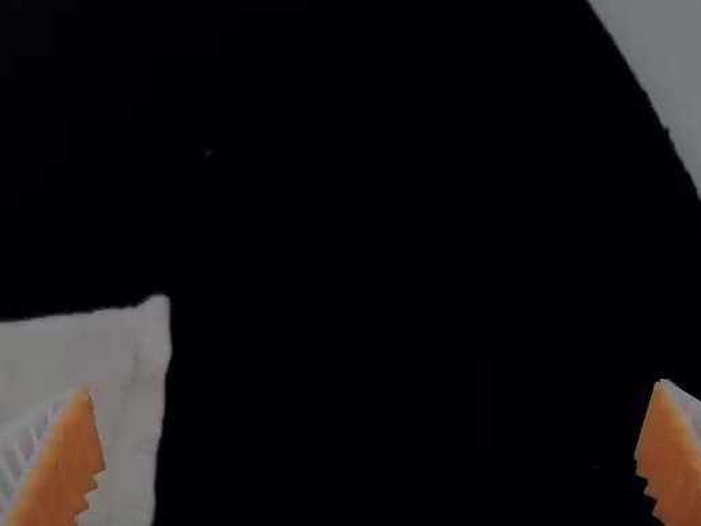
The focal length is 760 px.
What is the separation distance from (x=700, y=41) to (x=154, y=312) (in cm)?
37.9

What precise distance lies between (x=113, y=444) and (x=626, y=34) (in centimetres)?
39.1

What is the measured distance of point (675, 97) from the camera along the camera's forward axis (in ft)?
1.316

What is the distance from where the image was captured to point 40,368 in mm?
341

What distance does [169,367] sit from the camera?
1.085 ft

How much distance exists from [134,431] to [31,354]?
8.0cm

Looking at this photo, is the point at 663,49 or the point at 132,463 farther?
the point at 663,49

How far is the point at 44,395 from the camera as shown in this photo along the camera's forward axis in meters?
0.330

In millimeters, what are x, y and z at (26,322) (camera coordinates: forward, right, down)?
(361, -170, 30)

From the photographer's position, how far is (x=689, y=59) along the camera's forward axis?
0.422 metres

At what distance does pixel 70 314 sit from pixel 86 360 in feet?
0.111

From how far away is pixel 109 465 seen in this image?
302mm

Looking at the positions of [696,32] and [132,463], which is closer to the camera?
[132,463]

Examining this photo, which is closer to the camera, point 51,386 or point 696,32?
point 51,386

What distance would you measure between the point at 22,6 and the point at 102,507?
508 mm

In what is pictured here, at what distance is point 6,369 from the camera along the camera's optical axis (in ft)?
1.127

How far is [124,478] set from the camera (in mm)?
296

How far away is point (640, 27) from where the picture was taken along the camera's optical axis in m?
0.446

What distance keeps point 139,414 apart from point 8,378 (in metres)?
0.084

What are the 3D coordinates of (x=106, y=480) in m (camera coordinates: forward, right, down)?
(0.297, -0.105, 0.093)

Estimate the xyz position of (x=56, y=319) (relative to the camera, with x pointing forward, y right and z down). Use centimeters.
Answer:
(35.8, -15.0, 2.8)
